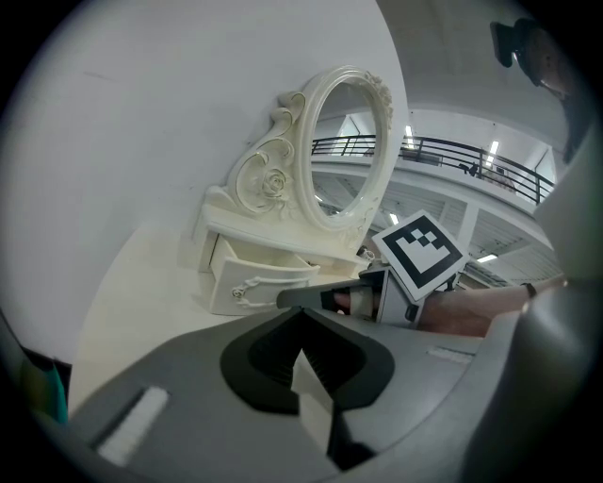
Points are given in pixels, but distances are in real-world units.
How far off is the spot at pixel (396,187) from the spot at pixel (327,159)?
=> about 202.1 cm
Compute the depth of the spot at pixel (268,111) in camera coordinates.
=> about 26.4 cm
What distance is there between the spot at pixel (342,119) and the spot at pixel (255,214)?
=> about 510.9 cm
